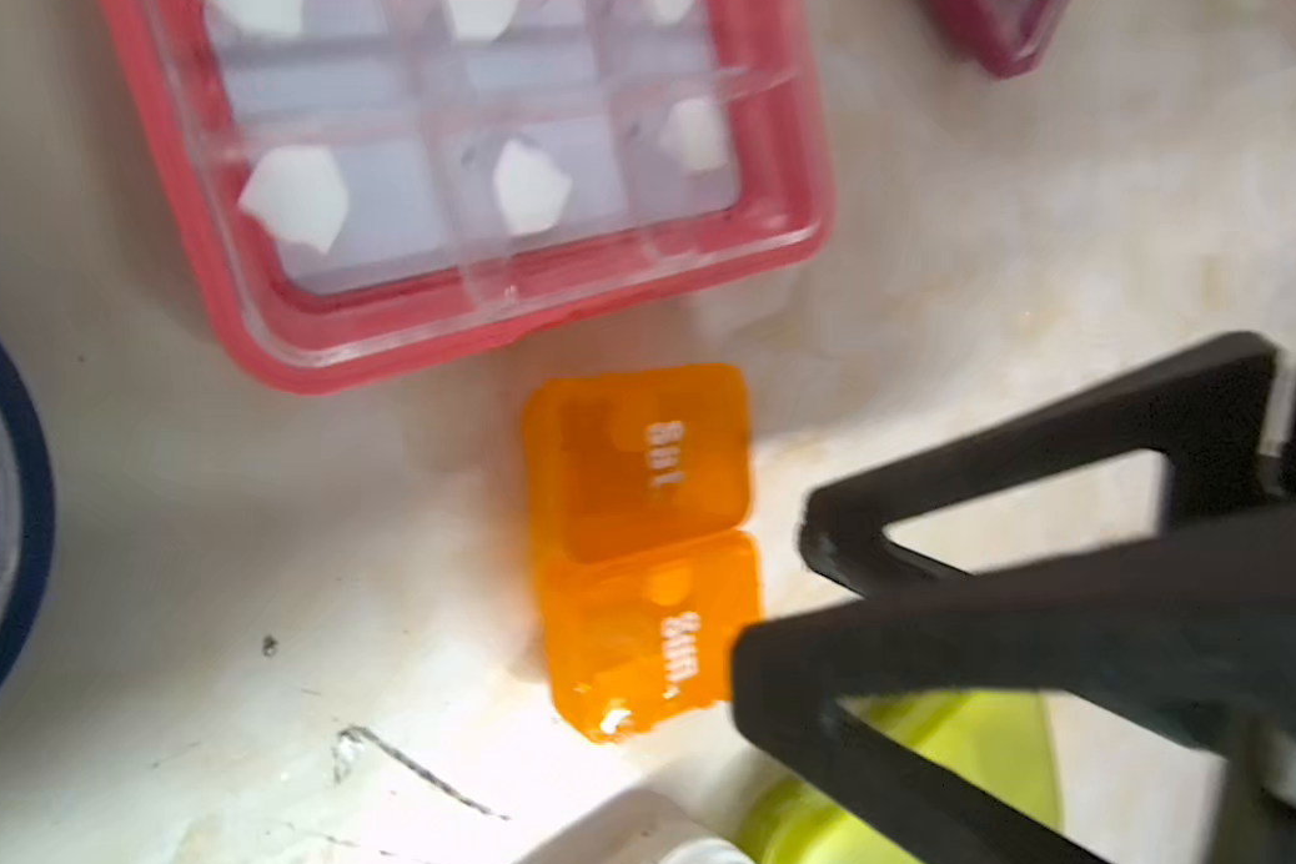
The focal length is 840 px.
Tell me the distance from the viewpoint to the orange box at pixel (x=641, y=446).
14.4 cm.
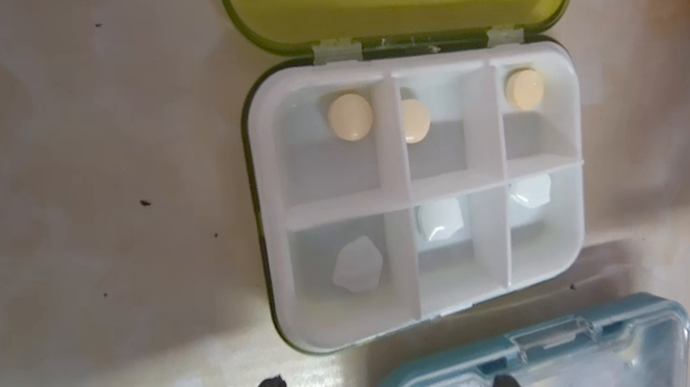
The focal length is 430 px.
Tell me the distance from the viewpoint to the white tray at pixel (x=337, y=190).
11.5 cm.
